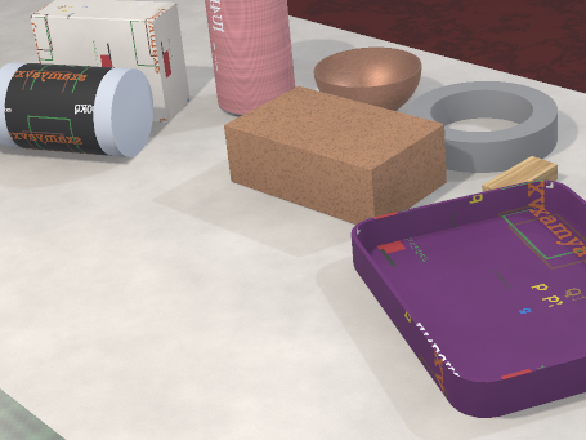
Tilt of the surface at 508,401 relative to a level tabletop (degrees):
90°
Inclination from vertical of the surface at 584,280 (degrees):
90°
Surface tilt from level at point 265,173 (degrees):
90°
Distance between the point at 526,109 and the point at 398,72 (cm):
12.5 cm
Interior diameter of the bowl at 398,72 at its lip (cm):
8.4 cm
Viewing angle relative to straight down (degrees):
61°
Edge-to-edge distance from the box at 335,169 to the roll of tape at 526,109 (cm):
1.7 cm
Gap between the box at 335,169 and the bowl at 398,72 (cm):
3.1 cm
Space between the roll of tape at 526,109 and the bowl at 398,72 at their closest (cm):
1.2 cm
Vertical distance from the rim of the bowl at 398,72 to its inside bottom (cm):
3.0 cm
